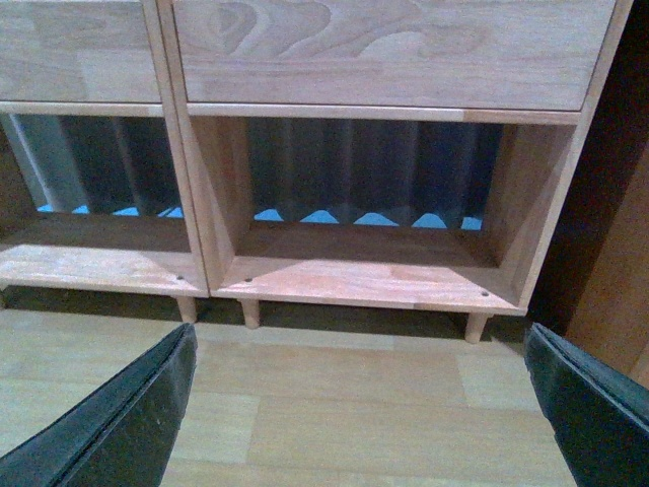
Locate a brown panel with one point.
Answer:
(618, 255)

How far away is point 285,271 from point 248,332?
0.532ft

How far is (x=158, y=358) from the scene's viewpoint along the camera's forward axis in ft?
0.277

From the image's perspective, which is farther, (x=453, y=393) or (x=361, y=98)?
(x=453, y=393)

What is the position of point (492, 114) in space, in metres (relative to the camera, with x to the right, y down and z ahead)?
(0.220, -0.176, 0.527)

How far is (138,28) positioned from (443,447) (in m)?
0.744

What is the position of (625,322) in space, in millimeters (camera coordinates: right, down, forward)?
(447, 110, 595)

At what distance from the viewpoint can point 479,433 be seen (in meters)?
0.653

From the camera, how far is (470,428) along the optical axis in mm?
660

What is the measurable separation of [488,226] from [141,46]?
709mm

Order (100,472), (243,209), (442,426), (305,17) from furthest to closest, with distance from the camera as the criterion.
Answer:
1. (243,209)
2. (442,426)
3. (305,17)
4. (100,472)

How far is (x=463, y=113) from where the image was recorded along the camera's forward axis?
528 mm

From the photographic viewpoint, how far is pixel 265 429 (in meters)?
0.662

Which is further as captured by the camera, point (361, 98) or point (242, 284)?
point (242, 284)

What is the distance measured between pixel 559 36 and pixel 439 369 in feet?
1.874

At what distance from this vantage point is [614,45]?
0.473 meters

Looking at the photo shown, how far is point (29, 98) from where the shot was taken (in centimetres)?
57.7

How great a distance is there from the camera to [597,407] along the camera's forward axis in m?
0.077
